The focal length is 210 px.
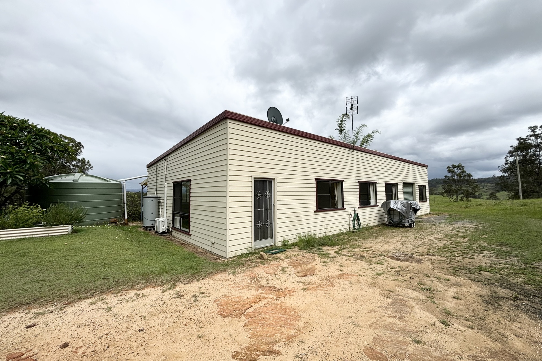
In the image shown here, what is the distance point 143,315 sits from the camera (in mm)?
2688

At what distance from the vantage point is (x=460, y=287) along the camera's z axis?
11.6 feet

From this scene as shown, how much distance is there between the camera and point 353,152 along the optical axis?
9.60 meters

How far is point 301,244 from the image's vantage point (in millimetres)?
6305

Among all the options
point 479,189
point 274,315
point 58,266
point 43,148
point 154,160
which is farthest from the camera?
point 479,189

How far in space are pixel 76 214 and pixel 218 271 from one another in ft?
24.0

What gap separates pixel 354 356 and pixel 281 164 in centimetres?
508

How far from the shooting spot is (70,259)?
4.76m

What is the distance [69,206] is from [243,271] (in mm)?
9869

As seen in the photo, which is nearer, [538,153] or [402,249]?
[402,249]

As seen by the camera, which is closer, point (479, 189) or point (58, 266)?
point (58, 266)

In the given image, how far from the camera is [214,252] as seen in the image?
5668 mm

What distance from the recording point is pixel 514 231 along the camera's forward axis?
7930 millimetres

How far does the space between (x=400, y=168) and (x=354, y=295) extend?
40.8ft

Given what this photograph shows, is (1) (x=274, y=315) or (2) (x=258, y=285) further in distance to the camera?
(2) (x=258, y=285)

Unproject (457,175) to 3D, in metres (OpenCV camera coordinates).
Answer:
(27.81, -0.82, 30.64)

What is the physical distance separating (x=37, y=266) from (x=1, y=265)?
2.51 feet

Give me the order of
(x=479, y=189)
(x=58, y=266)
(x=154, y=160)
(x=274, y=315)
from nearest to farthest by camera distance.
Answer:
(x=274, y=315)
(x=58, y=266)
(x=154, y=160)
(x=479, y=189)

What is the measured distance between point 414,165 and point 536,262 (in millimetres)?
11548

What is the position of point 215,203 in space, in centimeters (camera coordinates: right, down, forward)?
(-154, 63, 572)

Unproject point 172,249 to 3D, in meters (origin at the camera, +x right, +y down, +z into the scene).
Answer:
(-2.88, 2.02, 6.01)

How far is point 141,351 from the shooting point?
206 centimetres

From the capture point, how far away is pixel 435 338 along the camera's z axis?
226 centimetres
